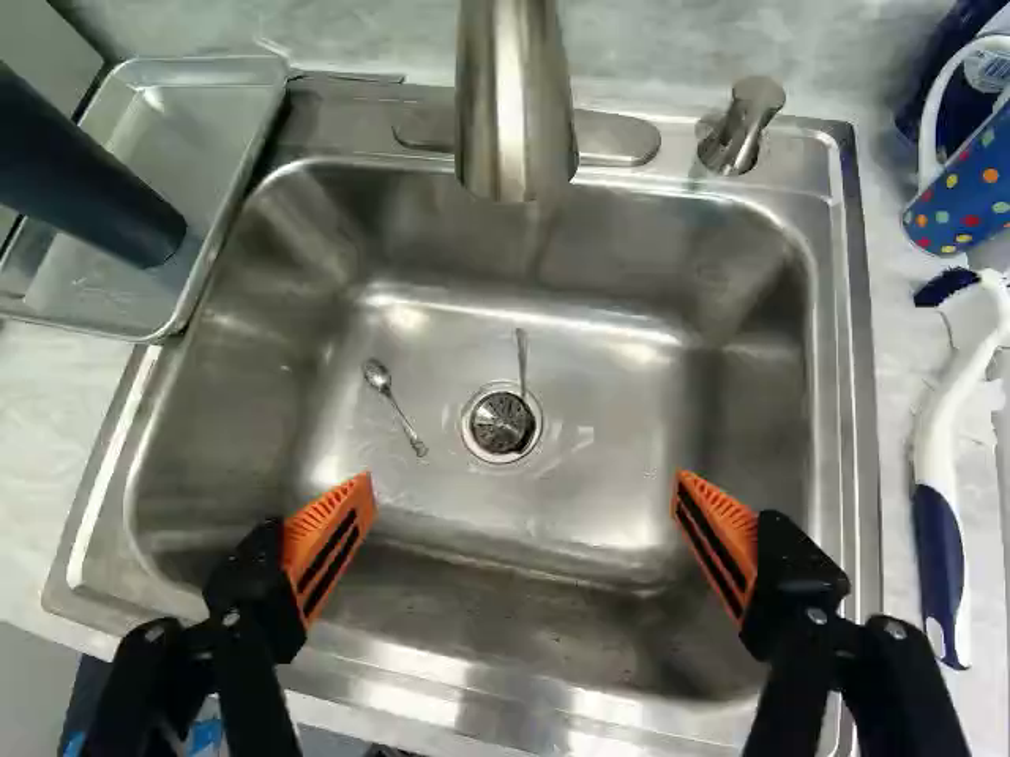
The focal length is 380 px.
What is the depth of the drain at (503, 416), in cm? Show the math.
True size ≈ 10.6 cm
Opposite edges: (483, 459), (517, 390)
Apparent size = √((517 - 483)² + (459 - 390)²) = 77 px
Depth = focal length × true size / apparent size = 380 × 10.6 / 77 = 52.3 cm
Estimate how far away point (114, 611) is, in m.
0.285
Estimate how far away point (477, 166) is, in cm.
15.3
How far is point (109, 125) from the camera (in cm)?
41.1
